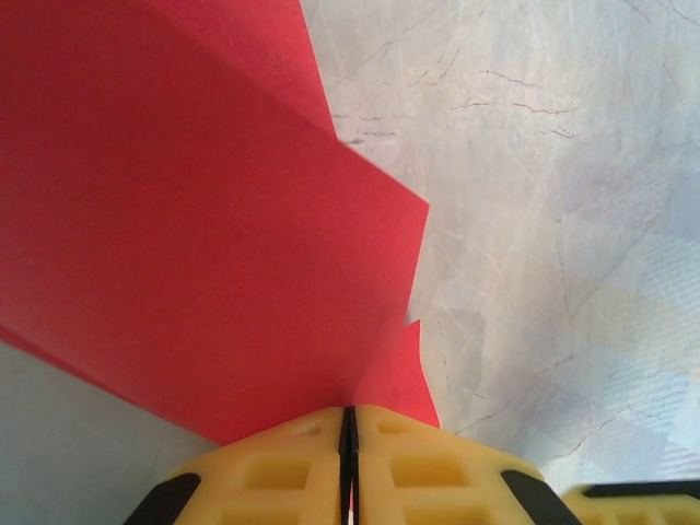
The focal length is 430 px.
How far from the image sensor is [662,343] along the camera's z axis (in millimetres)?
213

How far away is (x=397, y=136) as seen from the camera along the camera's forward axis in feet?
0.27

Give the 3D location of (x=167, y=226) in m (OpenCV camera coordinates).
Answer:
(-0.025, -0.005, 0.060)

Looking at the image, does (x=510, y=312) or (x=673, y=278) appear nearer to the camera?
(x=510, y=312)

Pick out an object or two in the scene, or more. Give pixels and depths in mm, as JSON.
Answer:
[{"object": "red paper", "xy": [197, 219], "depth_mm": 62}]

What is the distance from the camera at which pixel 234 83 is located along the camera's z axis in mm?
61

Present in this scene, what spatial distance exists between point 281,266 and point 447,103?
4.9 cm

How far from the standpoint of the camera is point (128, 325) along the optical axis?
61 millimetres

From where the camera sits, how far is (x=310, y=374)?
8.2cm

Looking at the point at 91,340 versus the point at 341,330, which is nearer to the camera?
the point at 91,340

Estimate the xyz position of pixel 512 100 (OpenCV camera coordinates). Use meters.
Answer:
(0.039, -0.038, 0.099)

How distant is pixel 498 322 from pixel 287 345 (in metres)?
0.07

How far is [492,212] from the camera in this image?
0.11 meters

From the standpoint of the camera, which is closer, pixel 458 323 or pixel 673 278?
pixel 458 323

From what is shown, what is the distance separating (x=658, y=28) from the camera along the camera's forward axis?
0.13m

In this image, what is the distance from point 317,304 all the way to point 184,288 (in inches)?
0.97

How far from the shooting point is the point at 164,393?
67 millimetres
